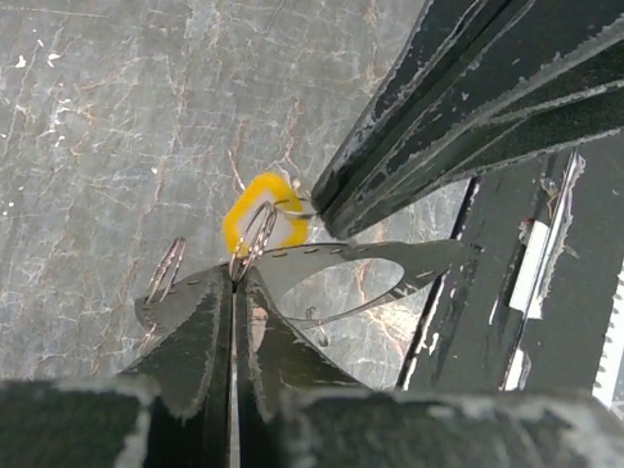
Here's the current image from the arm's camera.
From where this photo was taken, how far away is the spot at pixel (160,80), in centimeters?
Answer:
41.3cm.
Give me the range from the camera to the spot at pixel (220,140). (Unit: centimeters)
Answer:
40.6cm.
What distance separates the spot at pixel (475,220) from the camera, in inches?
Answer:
16.4in.
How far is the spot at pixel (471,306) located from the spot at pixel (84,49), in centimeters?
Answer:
34.5cm.
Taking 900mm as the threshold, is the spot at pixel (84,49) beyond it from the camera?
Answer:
Nope.
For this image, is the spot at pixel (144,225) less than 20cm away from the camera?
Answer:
Nope.
